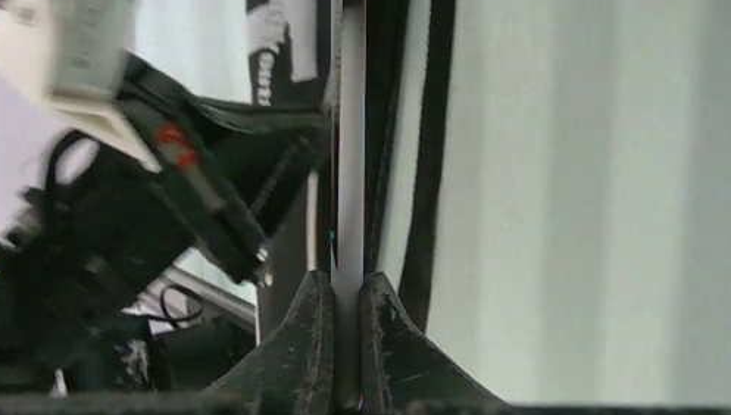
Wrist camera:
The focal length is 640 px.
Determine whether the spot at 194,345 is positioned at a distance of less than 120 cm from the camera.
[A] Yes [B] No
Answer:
A
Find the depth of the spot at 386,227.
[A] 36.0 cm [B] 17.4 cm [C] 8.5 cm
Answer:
A
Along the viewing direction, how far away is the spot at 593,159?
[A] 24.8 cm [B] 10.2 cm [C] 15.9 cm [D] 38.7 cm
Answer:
A
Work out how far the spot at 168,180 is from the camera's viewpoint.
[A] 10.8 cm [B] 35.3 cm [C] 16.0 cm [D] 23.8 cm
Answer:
D
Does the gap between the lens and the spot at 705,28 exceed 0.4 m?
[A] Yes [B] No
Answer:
B
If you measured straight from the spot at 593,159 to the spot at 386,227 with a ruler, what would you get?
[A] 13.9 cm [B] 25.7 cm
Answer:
A
